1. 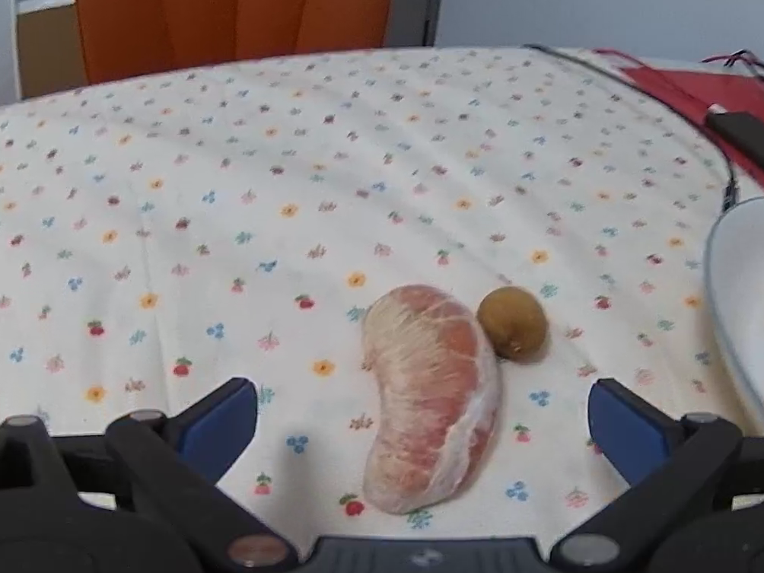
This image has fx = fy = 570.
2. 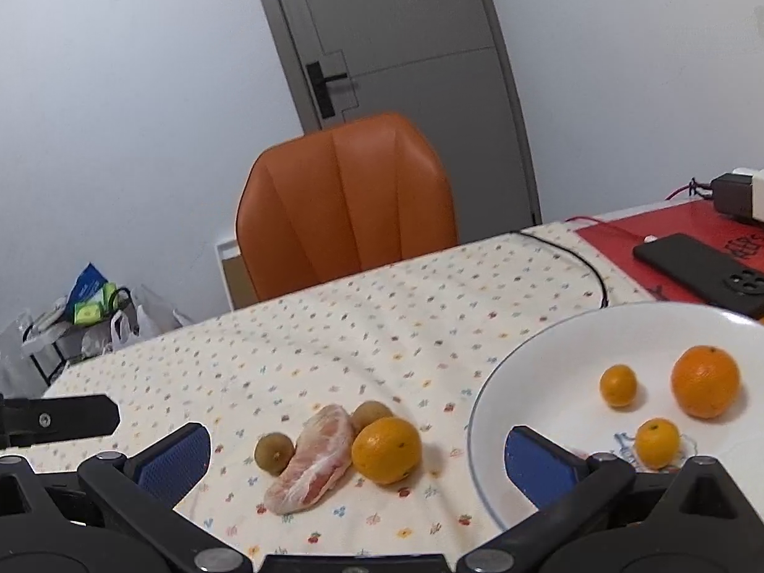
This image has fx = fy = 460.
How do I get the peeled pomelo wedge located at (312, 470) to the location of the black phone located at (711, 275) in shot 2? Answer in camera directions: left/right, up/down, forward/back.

right: 33.5 centimetres; up: 12.7 centimetres; forward: 5.1 centimetres

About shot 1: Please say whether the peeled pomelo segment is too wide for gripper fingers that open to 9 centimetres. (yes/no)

no

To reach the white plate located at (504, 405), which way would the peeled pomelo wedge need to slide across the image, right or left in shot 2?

right

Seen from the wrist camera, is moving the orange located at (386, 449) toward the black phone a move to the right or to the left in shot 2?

right

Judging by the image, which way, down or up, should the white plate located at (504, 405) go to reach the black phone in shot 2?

up

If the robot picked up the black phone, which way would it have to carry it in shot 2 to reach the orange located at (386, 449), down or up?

down

